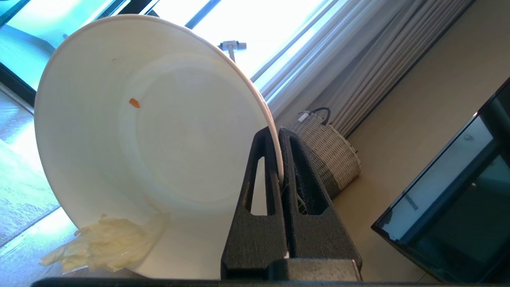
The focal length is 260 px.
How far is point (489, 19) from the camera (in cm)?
148.0
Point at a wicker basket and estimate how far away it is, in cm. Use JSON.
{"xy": [333, 154], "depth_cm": 123.8}
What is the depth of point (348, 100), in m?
1.607
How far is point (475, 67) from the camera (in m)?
1.297
